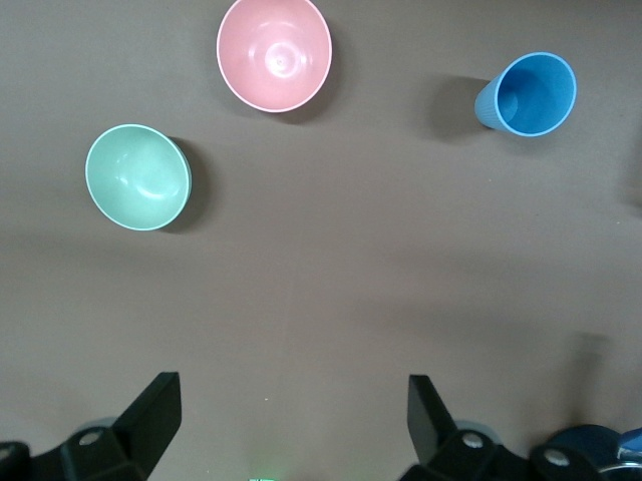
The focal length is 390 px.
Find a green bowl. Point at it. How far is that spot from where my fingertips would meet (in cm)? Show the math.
Where the fingertips would meet: at (297, 383), depth ≈ 16.4 cm
Green bowl: at (136, 170), depth ≈ 54.0 cm
Ahead = object depth − fingertip depth = 54.0 − 16.4 = 37.6 cm
Right of the fingertips ≈ -25.0 cm
Down from the fingertips ≈ -15.9 cm
Distance = √(ahead² + right² + down²) = √(37.6² + (-25.0)² + (-15.9)²) = 47.9 cm
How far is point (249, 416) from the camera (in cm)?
63.2
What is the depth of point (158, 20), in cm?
49.8
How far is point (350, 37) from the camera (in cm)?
49.0
